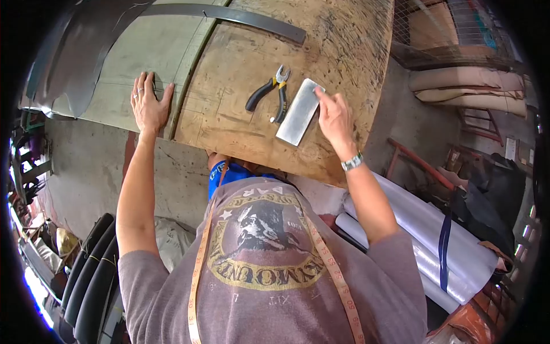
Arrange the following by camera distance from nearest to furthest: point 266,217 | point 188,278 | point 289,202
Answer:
point 188,278 → point 266,217 → point 289,202

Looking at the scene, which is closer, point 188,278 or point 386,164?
point 188,278

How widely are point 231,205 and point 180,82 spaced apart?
0.329 m

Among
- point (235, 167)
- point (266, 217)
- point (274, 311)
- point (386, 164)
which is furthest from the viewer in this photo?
point (386, 164)

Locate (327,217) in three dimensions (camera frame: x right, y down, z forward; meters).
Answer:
(0.482, 0.417, 1.532)

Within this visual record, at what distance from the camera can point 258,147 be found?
0.471m

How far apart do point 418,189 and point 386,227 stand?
1.606 metres

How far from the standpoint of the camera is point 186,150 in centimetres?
116.4

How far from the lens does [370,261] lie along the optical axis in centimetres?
23.6

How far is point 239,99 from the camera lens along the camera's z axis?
42.3cm

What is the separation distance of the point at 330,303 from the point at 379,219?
0.749 ft

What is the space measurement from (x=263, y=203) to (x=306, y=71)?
1.220ft

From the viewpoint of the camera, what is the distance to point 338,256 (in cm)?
24.5

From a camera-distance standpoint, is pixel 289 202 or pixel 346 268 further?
pixel 289 202

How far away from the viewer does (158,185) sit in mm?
1207

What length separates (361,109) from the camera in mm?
488

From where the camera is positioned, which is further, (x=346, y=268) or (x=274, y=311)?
(x=346, y=268)

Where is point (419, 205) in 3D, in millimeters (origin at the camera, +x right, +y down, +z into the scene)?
(868, 192, 780)

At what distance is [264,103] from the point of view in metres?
0.439

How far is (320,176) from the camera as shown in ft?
1.739

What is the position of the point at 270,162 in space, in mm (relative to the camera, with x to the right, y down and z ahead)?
(-14, -26, 488)

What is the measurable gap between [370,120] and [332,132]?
0.233m

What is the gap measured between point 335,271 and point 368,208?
0.183 m
